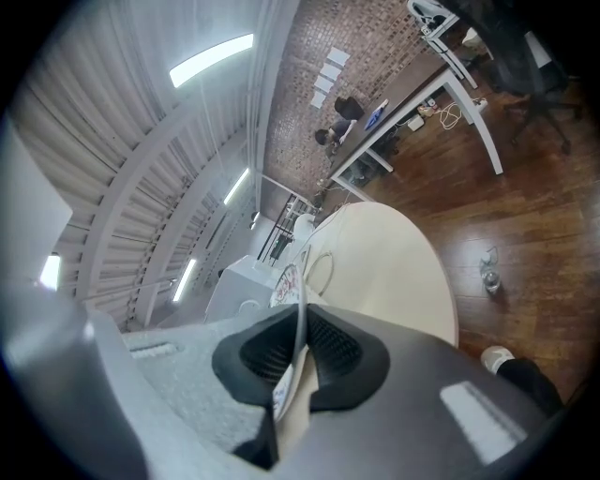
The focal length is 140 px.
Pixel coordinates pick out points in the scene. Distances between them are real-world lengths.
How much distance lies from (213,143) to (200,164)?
500 millimetres

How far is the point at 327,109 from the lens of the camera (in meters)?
2.066

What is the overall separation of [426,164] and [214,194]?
4.427 meters

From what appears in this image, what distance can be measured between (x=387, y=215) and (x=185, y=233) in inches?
161.30

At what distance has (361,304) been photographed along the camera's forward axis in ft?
0.809

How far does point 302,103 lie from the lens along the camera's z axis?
2.116 meters

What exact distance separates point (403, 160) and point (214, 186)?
4.015 metres

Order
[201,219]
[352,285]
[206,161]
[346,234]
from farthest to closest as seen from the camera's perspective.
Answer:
[201,219] → [206,161] → [346,234] → [352,285]

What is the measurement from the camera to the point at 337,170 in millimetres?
1069

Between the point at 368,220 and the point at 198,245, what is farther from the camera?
the point at 198,245

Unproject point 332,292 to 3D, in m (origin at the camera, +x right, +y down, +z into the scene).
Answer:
(0.076, 0.146, 0.353)

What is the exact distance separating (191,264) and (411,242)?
3835 millimetres

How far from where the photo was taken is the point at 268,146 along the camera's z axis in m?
3.529

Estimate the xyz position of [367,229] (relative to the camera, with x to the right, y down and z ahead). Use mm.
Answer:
(164, -18, 349)

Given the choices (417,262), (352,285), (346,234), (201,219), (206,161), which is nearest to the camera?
(417,262)

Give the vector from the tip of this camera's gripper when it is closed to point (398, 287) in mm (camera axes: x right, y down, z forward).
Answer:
(158, 28, 86)

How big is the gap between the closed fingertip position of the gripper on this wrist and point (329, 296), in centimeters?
28.1

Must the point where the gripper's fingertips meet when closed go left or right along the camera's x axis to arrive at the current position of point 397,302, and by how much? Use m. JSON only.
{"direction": "right", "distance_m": 0.150}

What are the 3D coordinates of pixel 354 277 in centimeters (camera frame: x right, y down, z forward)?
(11.7, 9.5, 30.5)

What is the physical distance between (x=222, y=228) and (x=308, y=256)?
4550 mm

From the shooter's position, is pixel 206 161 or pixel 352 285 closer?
pixel 352 285

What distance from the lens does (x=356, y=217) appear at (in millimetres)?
428

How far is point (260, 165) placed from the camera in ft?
14.473

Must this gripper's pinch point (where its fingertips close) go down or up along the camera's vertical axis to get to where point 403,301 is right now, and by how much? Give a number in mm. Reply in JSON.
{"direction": "down", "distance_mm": 43}

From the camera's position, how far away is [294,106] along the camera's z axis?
221.9 cm

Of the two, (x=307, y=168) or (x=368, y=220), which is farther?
(x=307, y=168)

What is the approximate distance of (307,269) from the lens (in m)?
0.600
